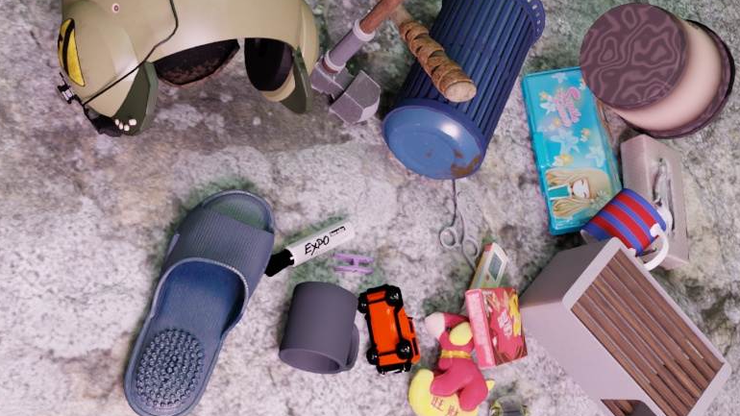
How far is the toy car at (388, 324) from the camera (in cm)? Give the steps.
Edge pixels: (380, 286), (397, 372)
Real span ~ 9.9 cm
Apparent span = sqrt((397 - 380)**2 + (372 - 286)**2) = 88 px
Focal length ~ 880 px
Depth = focal length * real span / apparent span = 880 * 9.9 / 88 = 99.0 cm
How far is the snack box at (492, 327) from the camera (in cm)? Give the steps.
Edge pixels: (487, 288), (500, 365)
Real span ~ 9.2 cm
Apparent span = sqrt((500 - 487)**2 + (365 - 288)**2) = 78 px
Depth = focal length * real span / apparent span = 880 * 9.2 / 78 = 103.8 cm
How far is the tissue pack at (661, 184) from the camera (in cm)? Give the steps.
Edge pixels: (644, 135), (655, 268)
Real span ~ 18.9 cm
Apparent span = sqrt((655 - 644)**2 + (268 - 135)**2) = 133 px
Depth = focal length * real span / apparent span = 880 * 18.9 / 133 = 125.1 cm
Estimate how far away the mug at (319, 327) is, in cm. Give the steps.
Edge pixels: (318, 281), (318, 373)
Real span ~ 9.8 cm
Apparent span = 373 - 281 = 92 px
Depth = focal length * real span / apparent span = 880 * 9.8 / 92 = 93.7 cm
